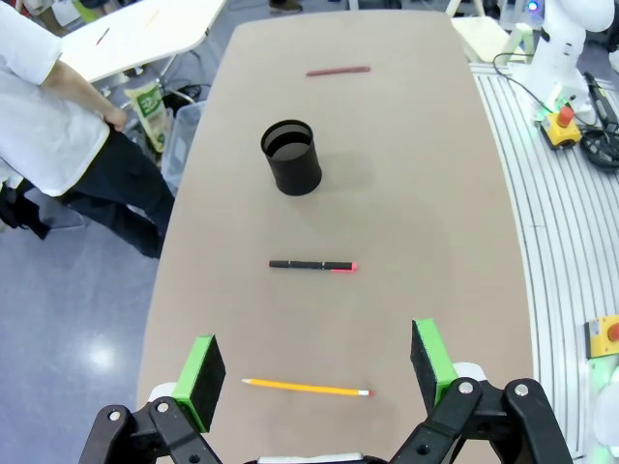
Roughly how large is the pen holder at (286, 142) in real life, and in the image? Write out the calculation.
Actual size: about 12.5 cm
Edges: (281, 122), (305, 194)
Apparent size = sqrt((305 - 281)^2 + (194 - 122)^2) = 76 px
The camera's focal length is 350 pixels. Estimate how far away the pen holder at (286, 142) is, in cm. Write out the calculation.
Distance from the camera = focal length * actual size / apparent size = 350 * 12.5 / 76 = 57.6 cm
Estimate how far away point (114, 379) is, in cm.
146.9
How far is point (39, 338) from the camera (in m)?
1.628
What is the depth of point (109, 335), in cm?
157.1
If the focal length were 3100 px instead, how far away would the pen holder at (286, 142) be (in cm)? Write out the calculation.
Distance from the camera = focal length * actual size / apparent size = 3100 * 12.5 / 76 = 509.9 cm
